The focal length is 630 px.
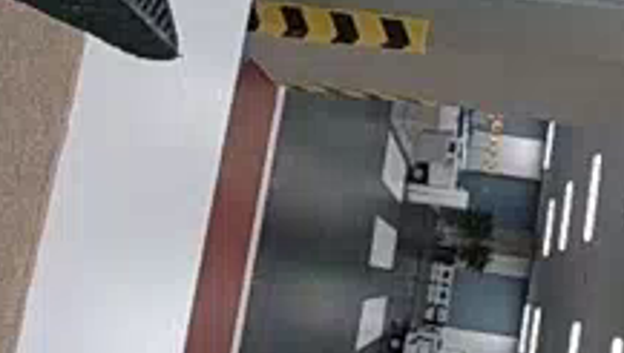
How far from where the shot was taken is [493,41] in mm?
2166

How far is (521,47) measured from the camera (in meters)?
2.136

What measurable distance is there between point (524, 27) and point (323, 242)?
111.29 inches

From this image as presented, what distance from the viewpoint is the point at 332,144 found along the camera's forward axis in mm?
4556

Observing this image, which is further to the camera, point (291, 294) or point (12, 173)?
point (291, 294)

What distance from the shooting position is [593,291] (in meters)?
7.535

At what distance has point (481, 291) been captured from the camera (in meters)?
13.890

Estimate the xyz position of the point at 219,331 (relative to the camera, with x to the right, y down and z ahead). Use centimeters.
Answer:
(-41.5, 72.9, 300.0)

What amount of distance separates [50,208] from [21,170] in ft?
0.118

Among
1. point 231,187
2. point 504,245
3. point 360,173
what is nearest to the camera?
point 231,187

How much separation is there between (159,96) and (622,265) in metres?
6.796

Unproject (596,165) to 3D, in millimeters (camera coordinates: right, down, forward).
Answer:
(4114, -181, 8508)

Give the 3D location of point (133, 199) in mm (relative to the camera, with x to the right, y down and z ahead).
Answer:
(-134, 19, 515)

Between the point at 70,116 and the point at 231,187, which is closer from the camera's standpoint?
the point at 70,116

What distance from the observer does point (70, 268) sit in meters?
0.453

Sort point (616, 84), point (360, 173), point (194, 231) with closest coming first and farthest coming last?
1. point (194, 231)
2. point (616, 84)
3. point (360, 173)

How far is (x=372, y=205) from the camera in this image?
646.0 cm

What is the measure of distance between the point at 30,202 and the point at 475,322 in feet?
47.092

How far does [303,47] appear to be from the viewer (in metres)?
2.575

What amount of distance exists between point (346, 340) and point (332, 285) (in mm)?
1220

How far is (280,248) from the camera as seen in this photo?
12.309 ft

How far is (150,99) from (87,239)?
0.399 feet
